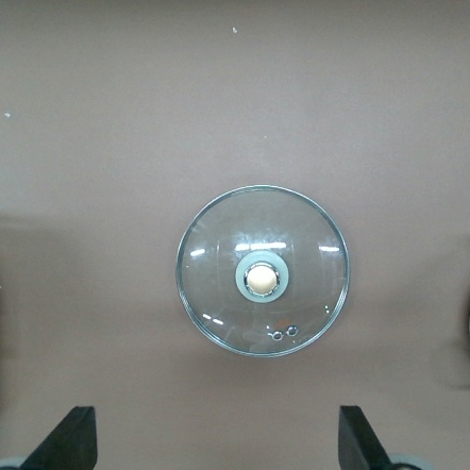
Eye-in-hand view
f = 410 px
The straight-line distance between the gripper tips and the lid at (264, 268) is 37 cm.
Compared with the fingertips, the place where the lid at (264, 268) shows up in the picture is higher.
